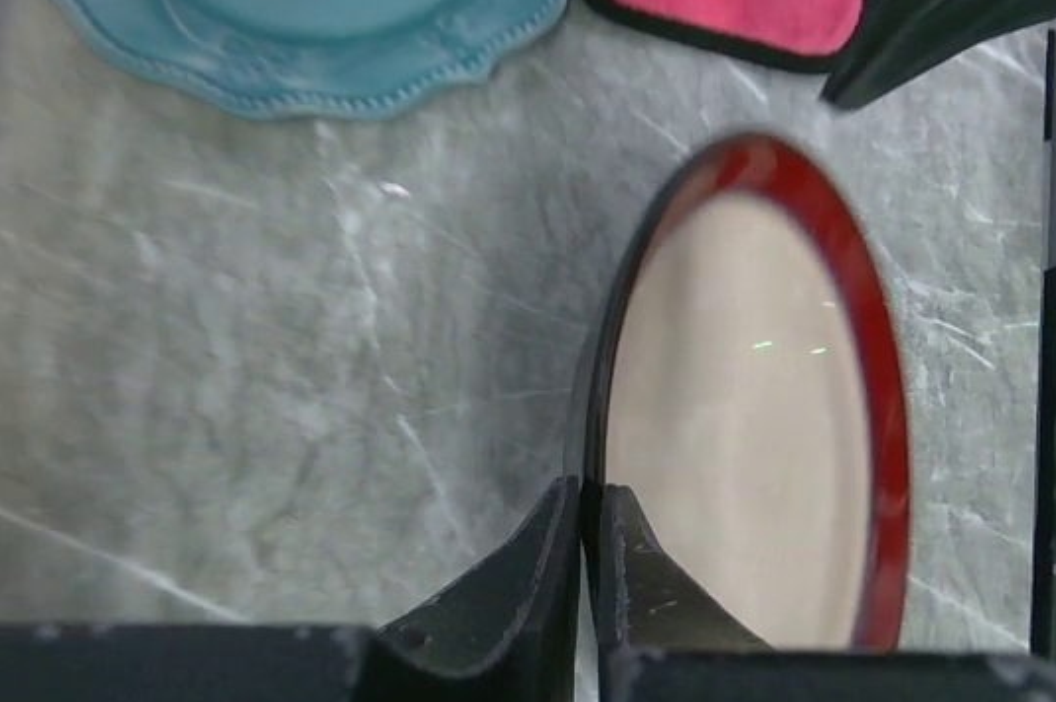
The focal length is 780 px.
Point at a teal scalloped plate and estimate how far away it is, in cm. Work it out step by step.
Pixel: (295, 10)
Opposite edges: (79, 24), (555, 24)
Apparent span = 555 - 79 = 476 px
Physical span ≈ 15.3 cm
Depth = focal length · physical span / apparent span = 780 · 15.3 / 476 = 25.1 cm
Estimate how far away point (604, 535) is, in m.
0.114
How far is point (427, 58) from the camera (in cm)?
26.9
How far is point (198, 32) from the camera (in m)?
0.256
